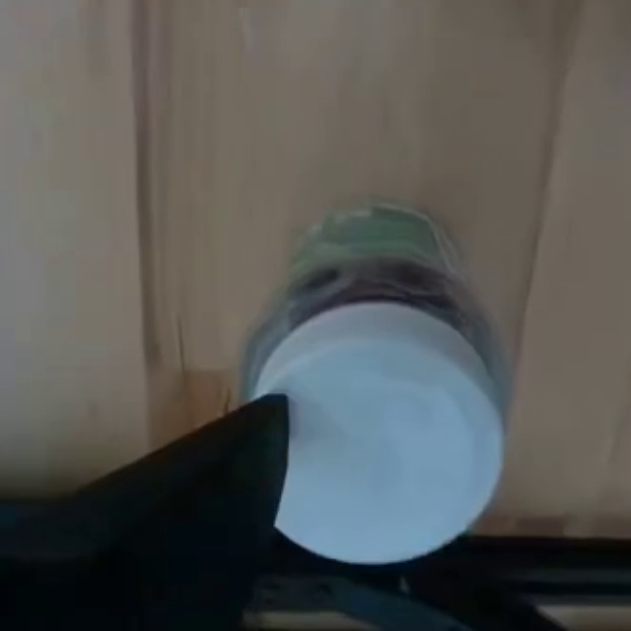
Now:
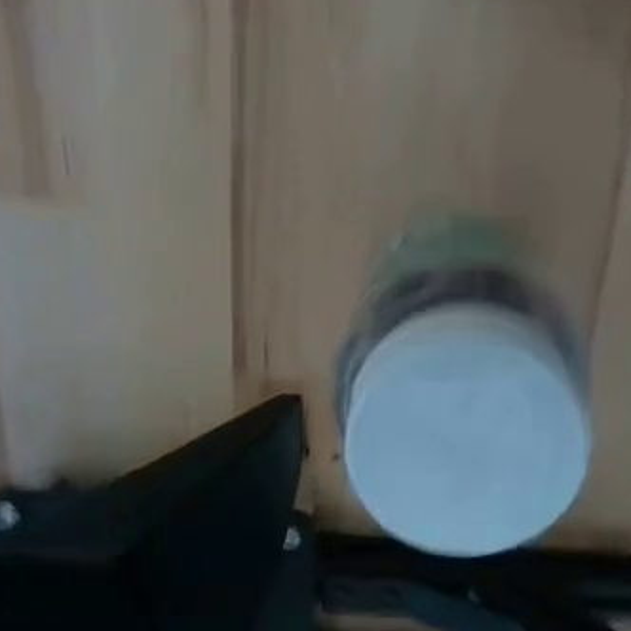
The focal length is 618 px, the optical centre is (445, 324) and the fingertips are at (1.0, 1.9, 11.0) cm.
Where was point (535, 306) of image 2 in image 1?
[449, 300]
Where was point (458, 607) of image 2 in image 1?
[391, 600]
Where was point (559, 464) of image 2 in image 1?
[471, 471]
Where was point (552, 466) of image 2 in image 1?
[463, 468]
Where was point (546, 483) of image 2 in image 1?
[456, 491]
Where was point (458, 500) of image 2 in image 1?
[368, 504]
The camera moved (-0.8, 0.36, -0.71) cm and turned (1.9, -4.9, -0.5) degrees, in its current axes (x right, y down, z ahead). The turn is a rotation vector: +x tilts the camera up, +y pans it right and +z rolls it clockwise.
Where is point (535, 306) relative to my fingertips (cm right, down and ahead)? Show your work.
Same point in image 1: (449, 300)
Lens distortion: small
Without the rotation = (449, 300) rotated by (-1.9, 4.9, 0.5) degrees = (502, 321)
Shift in x = 502 - 535 = -33 px
Pixels from centre = 502 - 445 = 57 px
Depth = (focal length * move right - pixels from centre * move ahead) / shift = (618 * (-0.8) - 57 * (-0.71)) / (-33) = (-494.4 - (-40.47)) / (-33) = -453.93 / (-33) = 13.8 cm
Right of the camera = (x - centre x) * depth / focal length = (535 - 445) * 13.8 / 618 = 2.0 cm
Down from the camera = (y - centre y) * depth / focal length = (306 - 324) * 13.8 / 618 = -0.4 cm
From the fingertips = (right, down, depth) - fingertips = (2.0, -0.4, 13.8) - (1.0, 1.9, 11.0) = (1.0, -2.3, 2.8) cm
Is that point where the fingertips would close? no
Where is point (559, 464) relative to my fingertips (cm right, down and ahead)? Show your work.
Same point in image 1: (471, 471)
Lens distortion: small
Without the rotation = (471, 471) rotated by (-1.9, 4.9, 0.5) degrees = (523, 494)
Shift in x = 523 - 559 = -36 px
Pixels from centre = 523 - 445 = 78 px
Depth = (focal length * move right - pixels from centre * move ahead) / shift = (618 * (-0.8) - 78 * (-0.71)) / (-36) = (-494.4 - (-55.38)) / (-36) = -439.02 / (-36) = 12.2 cm
Right of the camera = (x - centre x) * depth / focal length = (559 - 445) * 12.2 / 618 = 2.3 cm
Down from the camera = (y - centre y) * depth / focal length = (464 - 324) * 12.2 / 618 = 2.8 cm
From the fingertips = (right, down, depth) - fingertips = (2.3, 2.8, 12.2) - (1.0, 1.9, 11.0) = (1.3, 0.9, 1.2) cm
Is that point where the fingertips would close? maybe
